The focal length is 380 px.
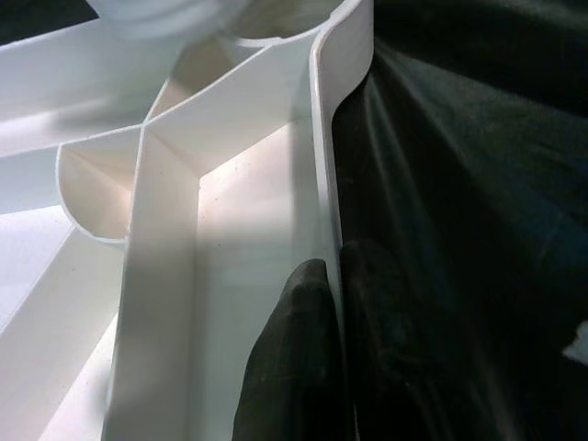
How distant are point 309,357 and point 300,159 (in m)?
0.09

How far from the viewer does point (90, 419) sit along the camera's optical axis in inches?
4.96

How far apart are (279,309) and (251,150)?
92 mm

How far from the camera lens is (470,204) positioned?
12.1 centimetres

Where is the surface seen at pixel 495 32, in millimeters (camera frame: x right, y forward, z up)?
(70, 128, 66)

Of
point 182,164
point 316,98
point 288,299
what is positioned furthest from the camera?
point 182,164

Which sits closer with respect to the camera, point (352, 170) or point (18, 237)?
point (352, 170)

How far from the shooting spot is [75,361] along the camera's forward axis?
134 mm

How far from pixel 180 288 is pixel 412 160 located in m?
0.09

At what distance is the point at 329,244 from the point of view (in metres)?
0.09

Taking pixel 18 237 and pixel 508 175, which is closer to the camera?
pixel 508 175

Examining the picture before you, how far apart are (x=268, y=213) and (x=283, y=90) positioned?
45 mm

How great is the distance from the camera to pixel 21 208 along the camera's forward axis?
178 millimetres

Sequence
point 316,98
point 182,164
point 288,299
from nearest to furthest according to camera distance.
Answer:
point 288,299 → point 316,98 → point 182,164

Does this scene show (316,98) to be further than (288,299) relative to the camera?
Yes

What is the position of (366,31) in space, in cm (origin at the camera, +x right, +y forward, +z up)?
(2.5, 12.9, 6.7)

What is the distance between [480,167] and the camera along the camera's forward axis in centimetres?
12.2

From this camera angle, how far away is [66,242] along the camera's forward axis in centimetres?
13.6

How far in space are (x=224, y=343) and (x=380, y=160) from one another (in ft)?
0.27

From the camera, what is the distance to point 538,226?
112 mm

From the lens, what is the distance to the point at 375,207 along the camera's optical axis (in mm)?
125

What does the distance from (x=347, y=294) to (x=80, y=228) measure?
0.10m

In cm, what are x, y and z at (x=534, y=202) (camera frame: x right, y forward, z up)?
(7.4, 11.4, 0.6)
